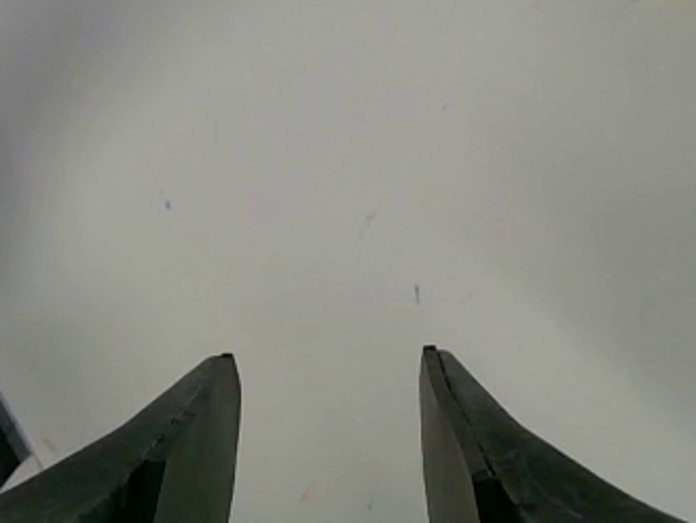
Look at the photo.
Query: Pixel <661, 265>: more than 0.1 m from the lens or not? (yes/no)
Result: yes
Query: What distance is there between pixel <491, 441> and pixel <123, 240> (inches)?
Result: 12.2 in
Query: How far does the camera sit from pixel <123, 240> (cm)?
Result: 38.5 cm
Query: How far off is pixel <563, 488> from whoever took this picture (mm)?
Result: 86 mm
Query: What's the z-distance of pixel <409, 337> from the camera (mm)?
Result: 296 mm
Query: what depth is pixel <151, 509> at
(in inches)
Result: 3.4 in
